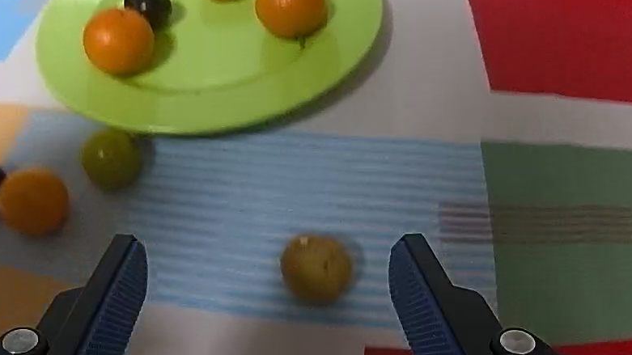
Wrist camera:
<question>i wonder if the tan-brown fruit located at (317, 268) is wider than 0.5 in
A) No
B) Yes</question>
<answer>B</answer>
<question>Distance of the tan-brown fruit located at (317, 268) from the lens?
A) 10.9 in
B) 17.2 in
C) 6.9 in</question>
<answer>C</answer>
